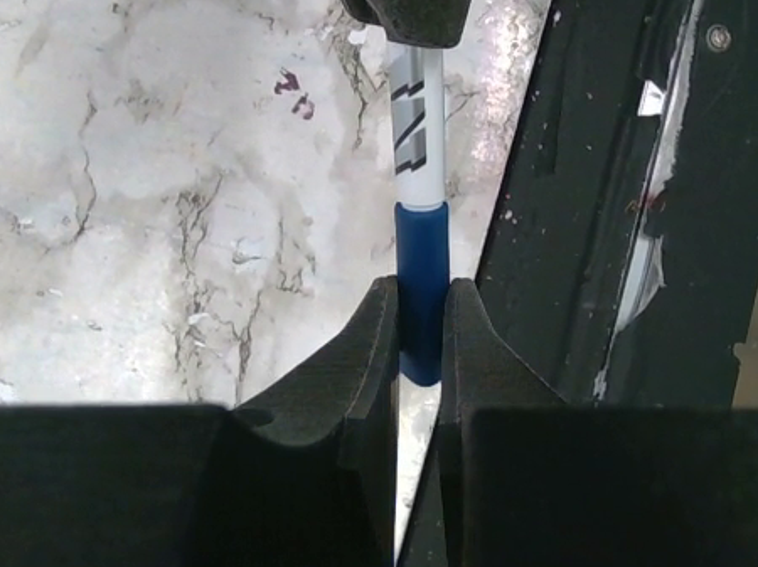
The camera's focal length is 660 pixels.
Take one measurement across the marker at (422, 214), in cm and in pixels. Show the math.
True size ≈ 1.0 cm
Edges: (396, 215), (446, 214)
Apparent size = √((446 − 396)² + (215 − 214)²) = 50 px
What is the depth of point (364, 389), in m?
0.085
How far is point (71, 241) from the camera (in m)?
0.238
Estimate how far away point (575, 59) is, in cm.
28.3
